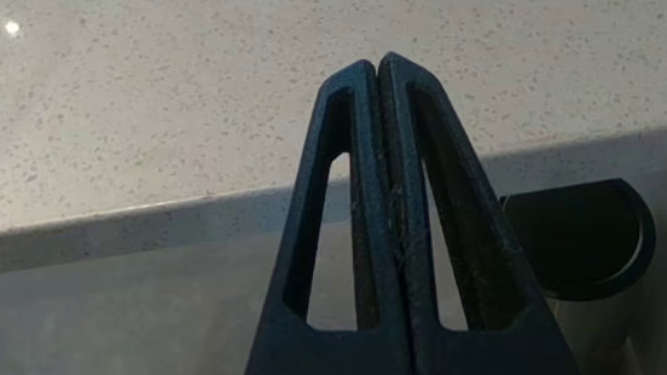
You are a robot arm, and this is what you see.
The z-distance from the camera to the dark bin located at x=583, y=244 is 94.0 centimetres.
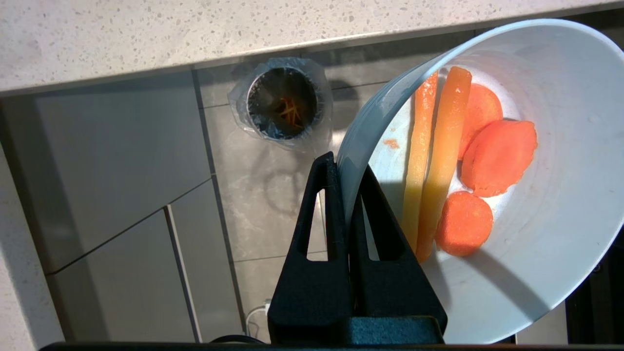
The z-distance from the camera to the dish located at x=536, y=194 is 16.5 centimetres.
